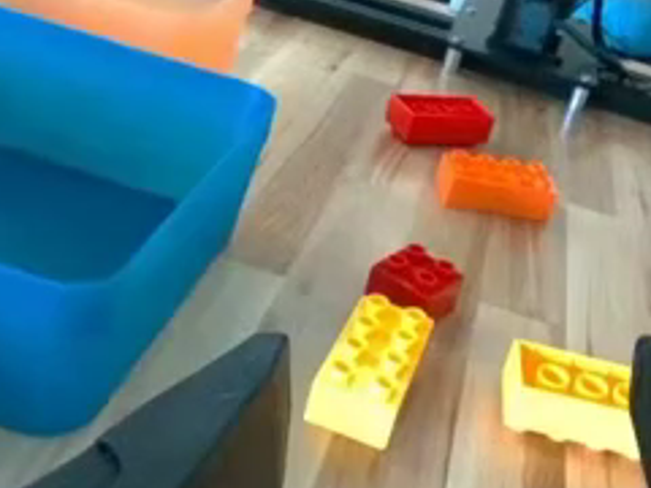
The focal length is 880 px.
[request] What margin of depth does the surface at 210,55 have over the surface at 269,267? Round it.
[reply] 5 inches.
[request] What margin of depth does the surface at 351,239 have over the surface at 55,437? Round it.
[reply] 6 inches.
[request] What margin of depth does the surface at 215,237 have over the surface at 231,402? Round it.
[reply] 11 inches.
[request] Give the depth of the surface at 435,483 relative to the camera. Round it.
[reply] 12 inches.
[request] If you stretched a string from the surface at 435,483 straight to the surface at 210,55, how long would it be? Round it.
[reply] 12 inches.
[request] Length of the straight line joining the surface at 269,267 and the surface at 351,239? Round it.
[reply] 2 inches.
